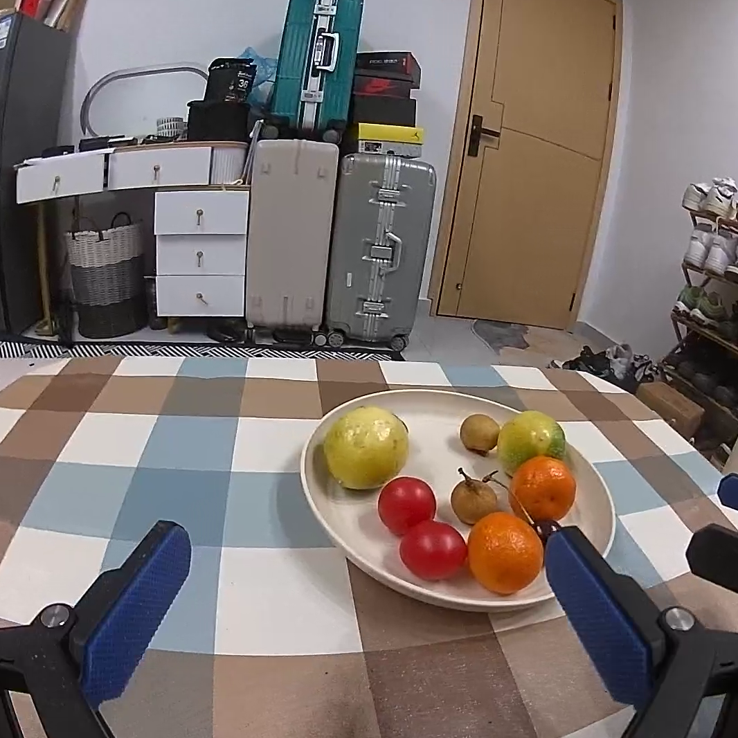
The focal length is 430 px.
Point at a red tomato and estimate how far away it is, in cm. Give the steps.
Location: (406, 500)
Endpoints: (380, 517), (430, 488)
Apparent span = sqrt((430 - 380)^2 + (517 - 488)^2) = 58 px
Actual span ≈ 3.0 cm
Distance = focal length * actual span / apparent span = 430 * 3.0 / 58 = 22.2 cm
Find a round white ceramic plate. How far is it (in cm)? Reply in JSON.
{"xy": [433, 416], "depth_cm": 32.9}
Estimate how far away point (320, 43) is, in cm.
107.5
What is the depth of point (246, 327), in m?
1.561
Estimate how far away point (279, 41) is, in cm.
128.3
